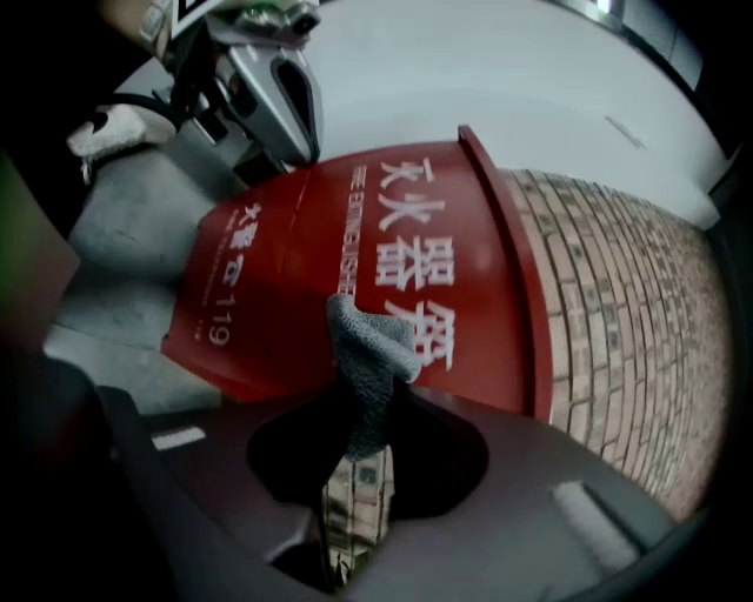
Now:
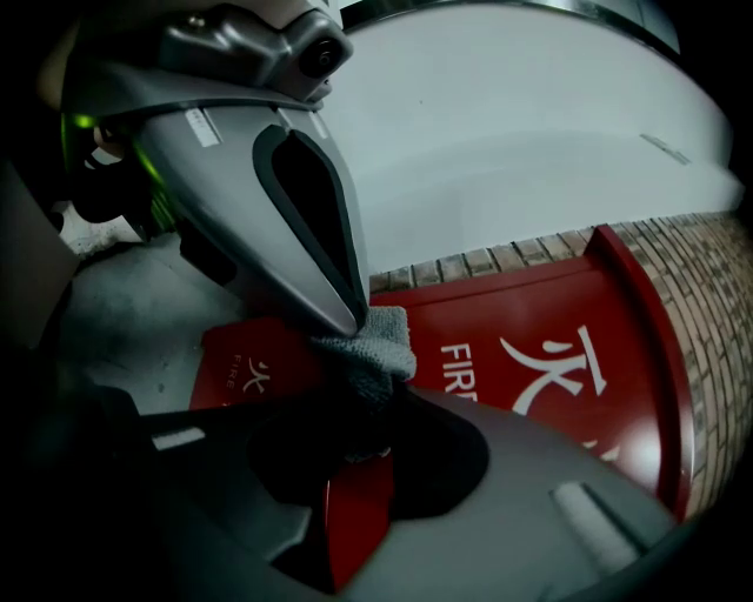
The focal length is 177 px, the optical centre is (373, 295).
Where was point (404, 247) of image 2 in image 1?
hidden
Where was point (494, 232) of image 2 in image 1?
hidden
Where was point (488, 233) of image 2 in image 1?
hidden
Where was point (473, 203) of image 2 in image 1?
[416, 134]
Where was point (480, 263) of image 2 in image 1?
hidden
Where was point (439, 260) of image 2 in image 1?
hidden
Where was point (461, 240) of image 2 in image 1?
hidden
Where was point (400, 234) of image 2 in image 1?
hidden
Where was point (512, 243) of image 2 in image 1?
hidden
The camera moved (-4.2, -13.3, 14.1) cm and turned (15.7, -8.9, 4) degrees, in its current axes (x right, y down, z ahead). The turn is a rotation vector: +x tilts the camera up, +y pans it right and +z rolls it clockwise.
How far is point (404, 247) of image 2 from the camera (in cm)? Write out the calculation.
Same point in image 1: hidden, so can't triangulate
Depth ≈ 37.4 cm
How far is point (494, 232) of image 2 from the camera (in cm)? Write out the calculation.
Same point in image 1: hidden, so can't triangulate
Depth ≈ 32.3 cm
